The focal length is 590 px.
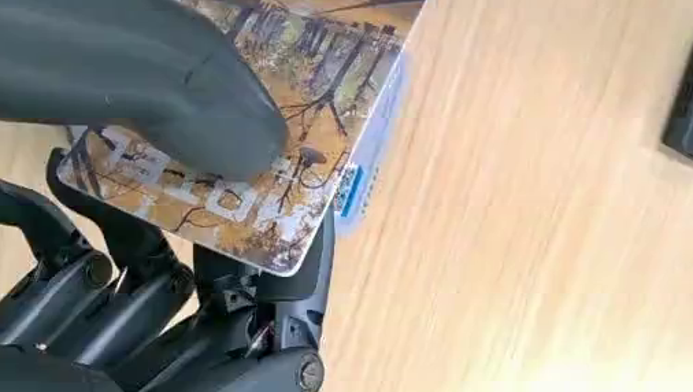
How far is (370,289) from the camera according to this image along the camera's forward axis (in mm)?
291

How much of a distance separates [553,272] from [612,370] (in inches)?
4.32

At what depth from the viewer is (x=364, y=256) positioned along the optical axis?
0.285 m

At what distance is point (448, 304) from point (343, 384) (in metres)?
0.074

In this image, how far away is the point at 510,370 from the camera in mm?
363

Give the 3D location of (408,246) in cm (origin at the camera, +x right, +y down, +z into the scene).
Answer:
(3.0, 2.6, 30.2)

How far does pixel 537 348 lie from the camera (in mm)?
374

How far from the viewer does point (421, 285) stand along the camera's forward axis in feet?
1.020

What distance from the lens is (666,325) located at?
0.448m

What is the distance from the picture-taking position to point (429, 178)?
0.994ft

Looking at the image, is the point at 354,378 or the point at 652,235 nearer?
the point at 354,378

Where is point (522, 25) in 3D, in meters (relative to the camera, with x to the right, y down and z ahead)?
(0.087, -0.085, 0.320)

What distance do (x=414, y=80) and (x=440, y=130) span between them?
0.029 m

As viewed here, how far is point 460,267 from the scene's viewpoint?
1.066 ft

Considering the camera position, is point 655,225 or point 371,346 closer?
point 371,346

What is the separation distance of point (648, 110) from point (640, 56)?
0.035 metres

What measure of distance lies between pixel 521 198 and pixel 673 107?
0.140m

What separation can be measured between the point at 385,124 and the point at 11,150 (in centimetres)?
14.8

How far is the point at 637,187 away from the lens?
40.1 cm

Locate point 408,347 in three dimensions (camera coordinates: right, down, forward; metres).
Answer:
(0.032, 0.080, 0.312)
